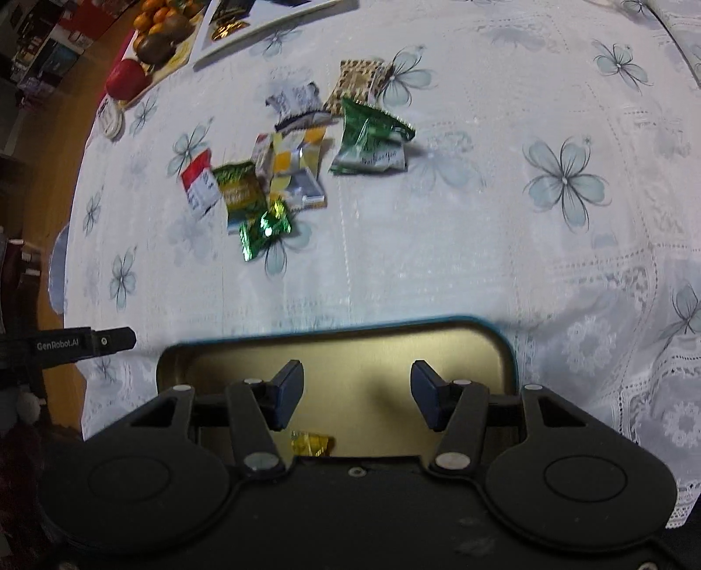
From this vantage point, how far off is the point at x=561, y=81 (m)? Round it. Estimated at 0.22 metres.
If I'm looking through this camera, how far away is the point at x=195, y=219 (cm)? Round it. It's about 32 centimetres away.
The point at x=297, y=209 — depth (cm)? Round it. I'd say 28 centimetres.
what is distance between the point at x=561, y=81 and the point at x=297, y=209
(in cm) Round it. They're about 28 centimetres apart.
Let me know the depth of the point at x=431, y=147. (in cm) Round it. That's 25 centimetres.
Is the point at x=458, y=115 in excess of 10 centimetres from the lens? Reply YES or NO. YES
